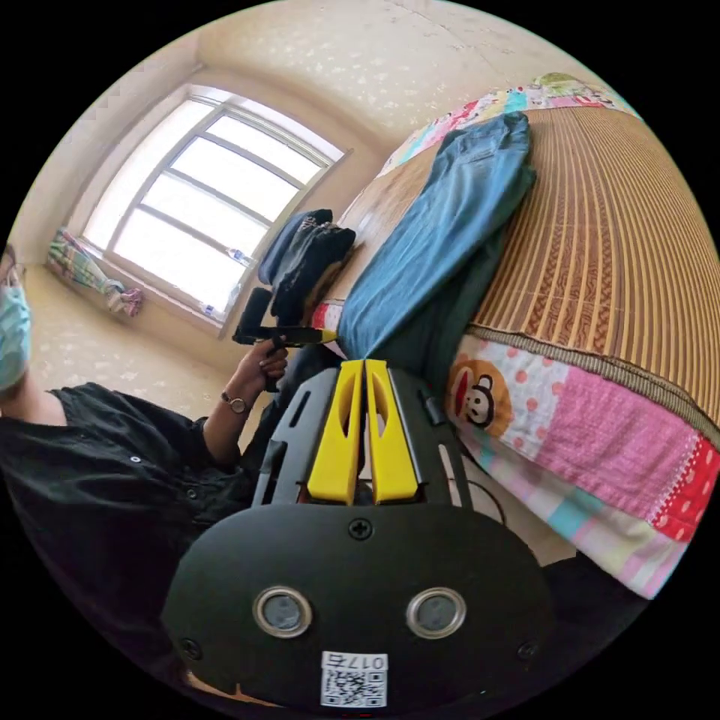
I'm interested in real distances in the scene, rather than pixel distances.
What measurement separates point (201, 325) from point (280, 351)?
1.50 m

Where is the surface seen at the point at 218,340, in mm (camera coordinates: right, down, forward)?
(-1138, -215, 1439)

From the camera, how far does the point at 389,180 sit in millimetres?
739

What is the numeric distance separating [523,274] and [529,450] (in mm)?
157

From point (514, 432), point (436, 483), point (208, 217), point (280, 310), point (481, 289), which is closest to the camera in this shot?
point (436, 483)

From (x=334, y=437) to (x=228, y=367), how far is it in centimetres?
182.5

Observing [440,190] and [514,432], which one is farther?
[440,190]

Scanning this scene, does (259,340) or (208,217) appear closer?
(259,340)

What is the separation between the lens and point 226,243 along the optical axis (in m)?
1.35

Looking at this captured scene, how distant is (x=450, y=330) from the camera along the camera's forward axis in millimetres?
196

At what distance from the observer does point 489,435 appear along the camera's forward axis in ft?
0.52

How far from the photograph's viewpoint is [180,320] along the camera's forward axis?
125.3cm

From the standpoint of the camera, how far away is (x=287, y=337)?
363 millimetres

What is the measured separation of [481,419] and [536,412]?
0.175ft

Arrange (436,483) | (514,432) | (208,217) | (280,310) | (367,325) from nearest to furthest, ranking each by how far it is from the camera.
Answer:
1. (436,483)
2. (514,432)
3. (367,325)
4. (280,310)
5. (208,217)

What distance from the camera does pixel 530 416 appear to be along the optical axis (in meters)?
0.12

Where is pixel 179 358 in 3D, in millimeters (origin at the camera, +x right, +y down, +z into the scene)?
(-1379, -70, 1238)

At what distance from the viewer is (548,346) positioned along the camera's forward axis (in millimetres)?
119

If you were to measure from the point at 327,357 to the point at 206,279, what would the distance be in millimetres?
1627

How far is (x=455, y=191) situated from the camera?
0.913 feet

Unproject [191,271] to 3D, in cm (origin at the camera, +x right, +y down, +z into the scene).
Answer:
(-140.4, -78.9, 128.9)

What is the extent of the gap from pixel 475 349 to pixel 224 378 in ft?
5.89

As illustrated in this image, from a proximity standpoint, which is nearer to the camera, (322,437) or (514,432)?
(322,437)
